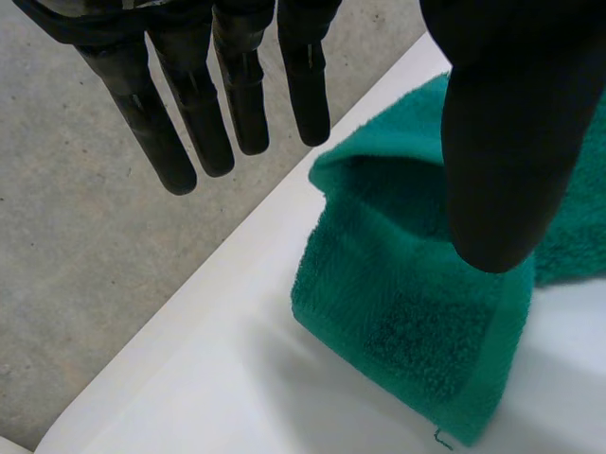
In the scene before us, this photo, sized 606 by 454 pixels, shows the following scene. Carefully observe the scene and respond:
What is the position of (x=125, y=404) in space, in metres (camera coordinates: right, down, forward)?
(-0.161, 0.157, 0.332)

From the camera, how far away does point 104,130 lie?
456mm

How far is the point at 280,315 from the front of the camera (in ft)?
0.843

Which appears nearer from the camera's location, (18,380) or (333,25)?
(18,380)

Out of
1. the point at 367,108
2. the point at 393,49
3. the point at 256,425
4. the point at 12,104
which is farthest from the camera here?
the point at 393,49

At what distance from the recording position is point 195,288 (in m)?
0.455

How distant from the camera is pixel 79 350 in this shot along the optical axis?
463mm

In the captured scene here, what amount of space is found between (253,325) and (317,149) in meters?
0.341

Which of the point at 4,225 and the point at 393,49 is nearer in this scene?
the point at 4,225

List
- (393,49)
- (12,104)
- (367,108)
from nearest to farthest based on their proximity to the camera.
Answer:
(12,104) < (367,108) < (393,49)

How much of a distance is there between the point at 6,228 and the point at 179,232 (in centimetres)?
19.1

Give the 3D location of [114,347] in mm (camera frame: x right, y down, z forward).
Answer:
(-247, 153, 480)

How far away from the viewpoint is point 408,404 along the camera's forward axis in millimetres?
143

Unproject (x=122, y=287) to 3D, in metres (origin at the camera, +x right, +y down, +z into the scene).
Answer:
(-0.235, 0.074, 0.479)

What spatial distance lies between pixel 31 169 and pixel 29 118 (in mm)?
58

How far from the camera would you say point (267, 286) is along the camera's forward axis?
30.6 centimetres

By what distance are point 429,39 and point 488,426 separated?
24.24 inches

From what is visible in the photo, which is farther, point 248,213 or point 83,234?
point 248,213

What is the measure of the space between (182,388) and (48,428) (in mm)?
310

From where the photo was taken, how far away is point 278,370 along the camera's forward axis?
213mm

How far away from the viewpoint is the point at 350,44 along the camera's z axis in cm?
60.0

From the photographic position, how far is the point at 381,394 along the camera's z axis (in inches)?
6.18

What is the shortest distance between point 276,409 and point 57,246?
0.386 metres
